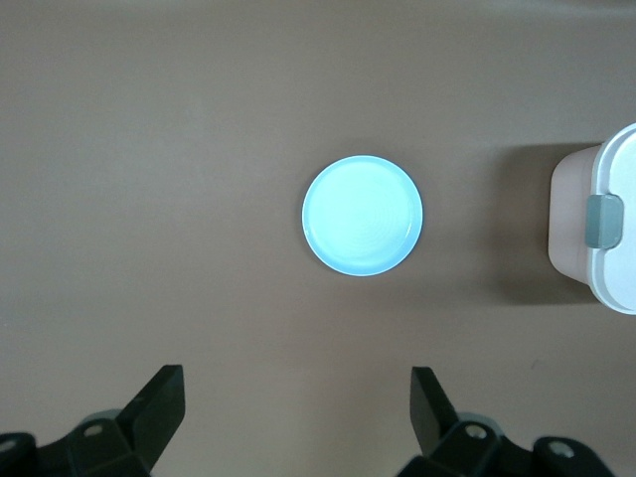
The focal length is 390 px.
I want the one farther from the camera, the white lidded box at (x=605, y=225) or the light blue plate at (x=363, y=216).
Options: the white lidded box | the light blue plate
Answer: the light blue plate
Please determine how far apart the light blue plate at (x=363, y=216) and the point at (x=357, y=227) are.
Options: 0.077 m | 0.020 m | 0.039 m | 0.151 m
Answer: 0.020 m
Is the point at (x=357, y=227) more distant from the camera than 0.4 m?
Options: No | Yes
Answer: Yes
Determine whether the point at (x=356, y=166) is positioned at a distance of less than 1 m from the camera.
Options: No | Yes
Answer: Yes
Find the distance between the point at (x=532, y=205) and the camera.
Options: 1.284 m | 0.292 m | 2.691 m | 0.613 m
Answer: 0.613 m
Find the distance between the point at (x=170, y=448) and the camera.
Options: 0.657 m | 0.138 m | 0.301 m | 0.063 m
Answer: 0.657 m
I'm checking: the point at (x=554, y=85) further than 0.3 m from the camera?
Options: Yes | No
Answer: Yes
